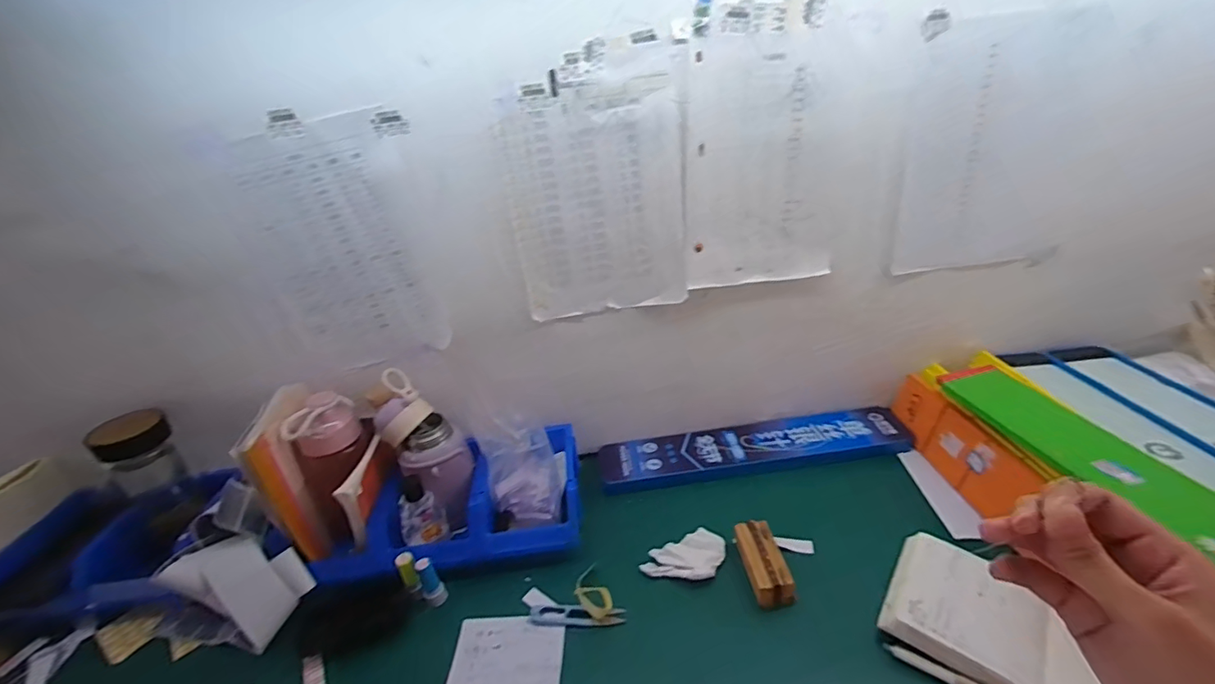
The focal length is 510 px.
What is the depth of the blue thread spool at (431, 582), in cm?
58.9
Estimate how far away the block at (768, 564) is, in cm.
57.6
